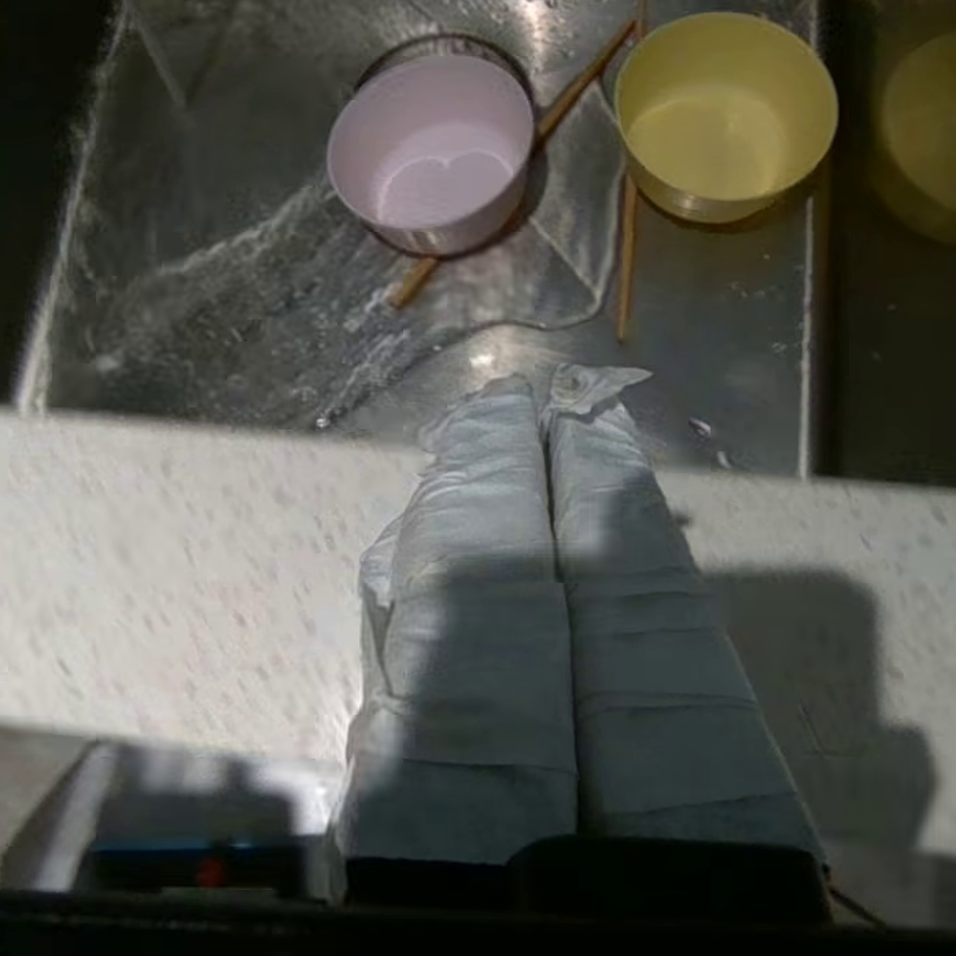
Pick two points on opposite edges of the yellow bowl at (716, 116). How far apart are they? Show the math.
Actual span ≈ 11.7 cm
Opposite edges: (623, 137), (835, 90)
Span in the image = √((835 - 623)² + (137 - 90)²) = 217 px
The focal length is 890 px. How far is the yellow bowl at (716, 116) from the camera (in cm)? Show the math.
Depth = focal length · actual span / span in the image = 890 · 11.7 / 217 = 48.0 cm
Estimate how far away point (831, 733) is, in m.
0.24
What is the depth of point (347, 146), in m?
0.52
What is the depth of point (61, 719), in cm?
26.3
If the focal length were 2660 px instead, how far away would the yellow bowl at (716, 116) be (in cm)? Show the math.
Depth = focal length · actual span / span in the image = 2660 · 11.7 / 217 = 143.4 cm
